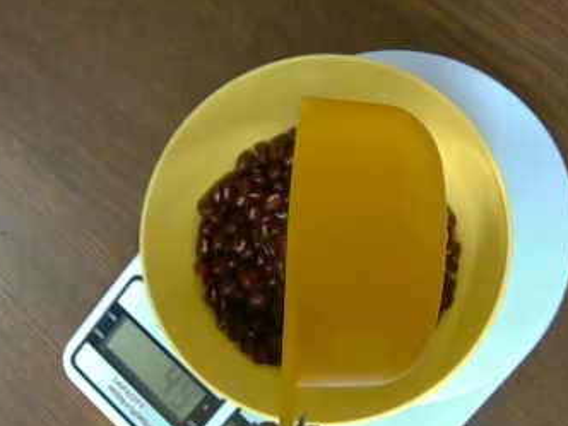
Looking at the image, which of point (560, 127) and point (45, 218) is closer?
point (560, 127)

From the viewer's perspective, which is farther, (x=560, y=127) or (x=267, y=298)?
(x=560, y=127)

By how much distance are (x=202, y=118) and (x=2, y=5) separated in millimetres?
185

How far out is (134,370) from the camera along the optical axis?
0.248m

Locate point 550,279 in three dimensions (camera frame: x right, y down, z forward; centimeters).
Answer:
(10.2, 2.6, 20.8)

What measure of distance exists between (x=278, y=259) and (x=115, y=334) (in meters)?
0.094

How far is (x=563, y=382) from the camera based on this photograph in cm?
23.5

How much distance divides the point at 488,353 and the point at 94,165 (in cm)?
20.6

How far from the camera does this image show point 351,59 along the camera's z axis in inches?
7.26

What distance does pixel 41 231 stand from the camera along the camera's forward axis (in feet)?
0.934

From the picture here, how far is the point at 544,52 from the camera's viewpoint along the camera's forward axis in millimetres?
257

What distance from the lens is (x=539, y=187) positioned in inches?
8.37

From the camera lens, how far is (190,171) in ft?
0.661

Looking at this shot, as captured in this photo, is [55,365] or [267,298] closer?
[267,298]

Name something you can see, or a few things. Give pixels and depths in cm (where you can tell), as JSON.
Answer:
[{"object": "yellow scoop", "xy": [361, 235]}, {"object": "yellow bowl", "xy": [165, 199], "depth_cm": 19.4}, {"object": "little dark red beans", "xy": [242, 276], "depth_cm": 20.6}]

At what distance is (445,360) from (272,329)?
0.064 metres

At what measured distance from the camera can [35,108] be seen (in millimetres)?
295

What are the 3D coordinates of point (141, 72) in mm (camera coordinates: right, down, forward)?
(-72, -71, 289)
